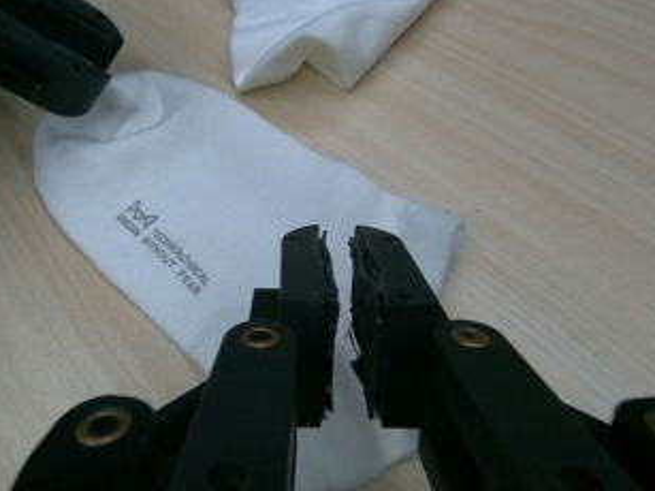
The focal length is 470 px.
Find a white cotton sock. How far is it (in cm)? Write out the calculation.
Position in the image: (178, 184)
Edge pixels: (170, 337), (352, 169)
Apparent size = sqrt((352 - 170)^2 + (337 - 169)^2) = 248 px
Physical size ≈ 8.4 cm
Depth = focal length * physical size / apparent size = 470 * 8.4 / 248 = 15.9 cm
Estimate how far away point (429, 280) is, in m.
0.14
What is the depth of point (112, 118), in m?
0.19
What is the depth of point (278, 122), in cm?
18.1
